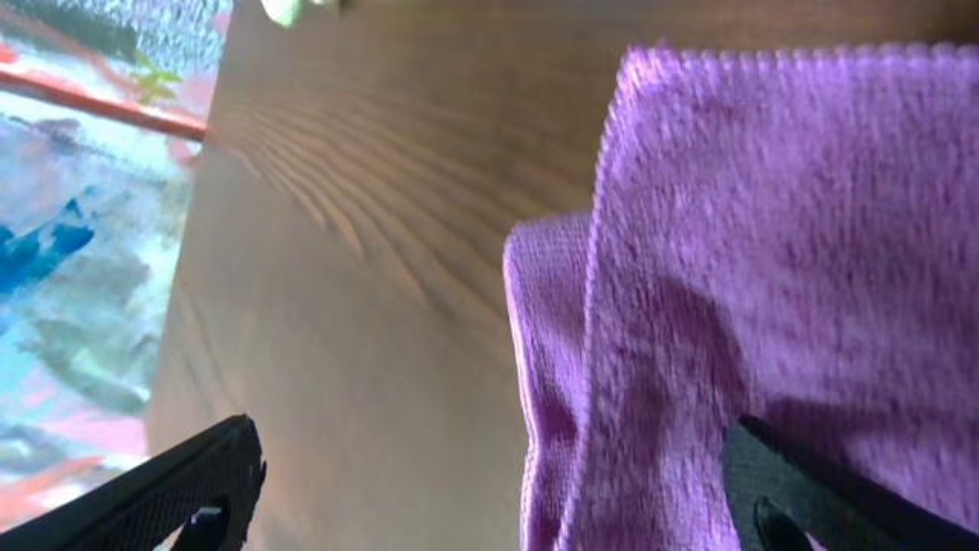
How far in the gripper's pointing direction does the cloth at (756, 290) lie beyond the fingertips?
3.6 cm.
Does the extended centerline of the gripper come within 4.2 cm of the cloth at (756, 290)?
No.
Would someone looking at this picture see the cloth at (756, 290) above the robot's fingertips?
Yes.
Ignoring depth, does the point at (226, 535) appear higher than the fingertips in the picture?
No.
